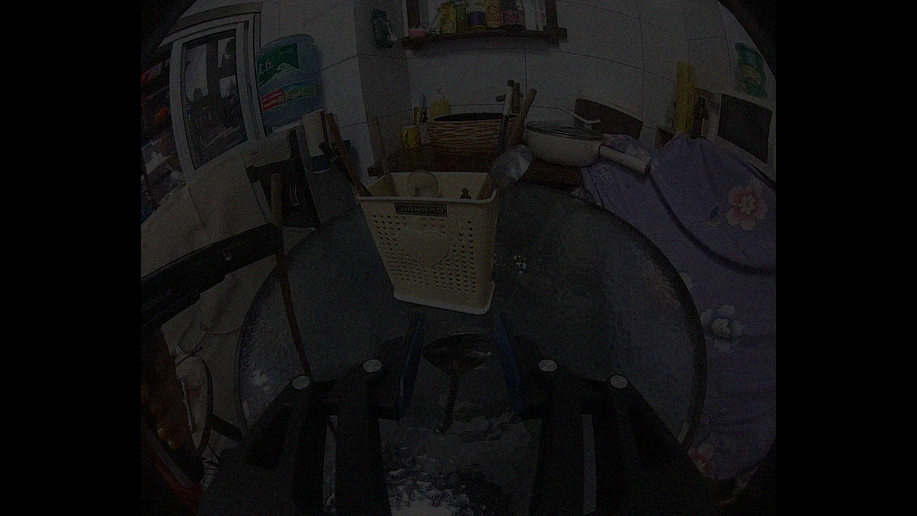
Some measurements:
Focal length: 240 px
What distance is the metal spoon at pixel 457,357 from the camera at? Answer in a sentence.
The distance between the lens and the metal spoon at pixel 457,357 is 4.8 inches.
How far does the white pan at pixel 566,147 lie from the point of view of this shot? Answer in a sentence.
The distance from the camera to the white pan at pixel 566,147 is 25.6 inches.
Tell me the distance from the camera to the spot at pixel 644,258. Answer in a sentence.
By my estimate, the spot at pixel 644,258 is 13.8 inches from the camera.
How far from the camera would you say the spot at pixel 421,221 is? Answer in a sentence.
The spot at pixel 421,221 sits 9.0 inches from the camera.
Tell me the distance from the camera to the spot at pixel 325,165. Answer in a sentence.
The estimated depth of the spot at pixel 325,165 from the camera is 29.6 inches.
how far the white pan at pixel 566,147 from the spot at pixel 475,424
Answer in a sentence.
The estimated distance from the spot at pixel 475,424 to the white pan at pixel 566,147 is 29.4 inches.
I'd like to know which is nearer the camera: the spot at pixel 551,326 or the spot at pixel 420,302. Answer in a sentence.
Checking the spot at pixel 551,326 against the spot at pixel 420,302, the one with less depth is the spot at pixel 551,326.
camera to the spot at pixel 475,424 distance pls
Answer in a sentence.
The depth of the spot at pixel 475,424 is 7.5 inches.
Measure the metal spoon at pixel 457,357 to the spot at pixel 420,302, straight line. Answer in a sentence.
The metal spoon at pixel 457,357 and the spot at pixel 420,302 are 7.9 inches apart.
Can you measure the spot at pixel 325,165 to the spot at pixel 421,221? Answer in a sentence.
As the crow flies, the spot at pixel 325,165 to the spot at pixel 421,221 is 29.4 inches.
